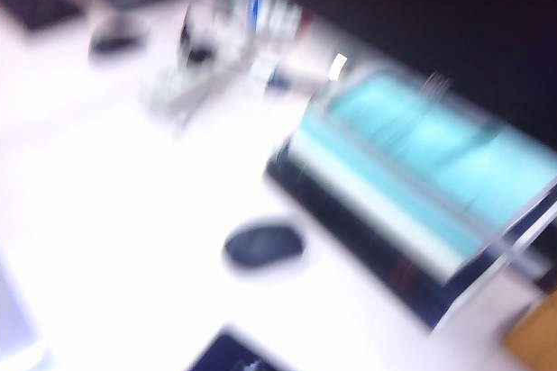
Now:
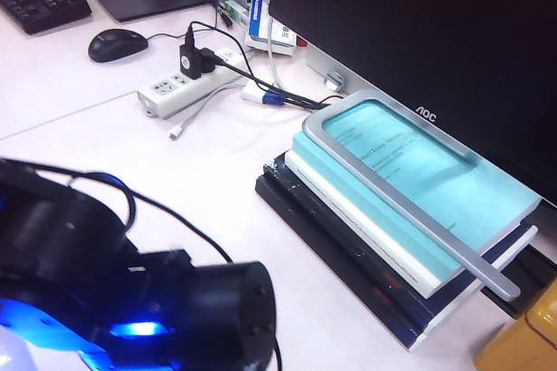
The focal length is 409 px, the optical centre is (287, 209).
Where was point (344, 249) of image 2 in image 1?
[360, 230]
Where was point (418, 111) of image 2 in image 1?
[433, 76]
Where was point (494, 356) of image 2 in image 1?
[524, 334]
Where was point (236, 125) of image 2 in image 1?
[243, 108]
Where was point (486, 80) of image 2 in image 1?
[504, 37]
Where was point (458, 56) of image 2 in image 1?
[472, 13]
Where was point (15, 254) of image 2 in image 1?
moved
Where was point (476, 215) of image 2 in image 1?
[500, 186]
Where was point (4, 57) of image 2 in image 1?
[9, 55]
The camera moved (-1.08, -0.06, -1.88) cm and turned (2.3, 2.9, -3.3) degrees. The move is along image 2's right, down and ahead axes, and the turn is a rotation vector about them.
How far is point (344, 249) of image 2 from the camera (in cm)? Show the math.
Match in image 1: (360, 230)
Lens distortion: small
With the camera's turn undone = (360, 230) rotated by (-2.3, -2.9, 3.3) degrees = (337, 250)
Disparity in x = 337 - 344 = -7 px, too small to triangulate
Depth by eye ≈ 49.3 cm
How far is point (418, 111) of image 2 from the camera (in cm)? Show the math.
Match in image 1: (433, 76)
Lens distortion: small
With the camera's turn undone = (433, 76) rotated by (-2.3, -2.9, 3.3) degrees = (415, 104)
Disparity in y = 104 - 111 = -7 px, too small to triangulate
Depth by eye ≈ 43.5 cm
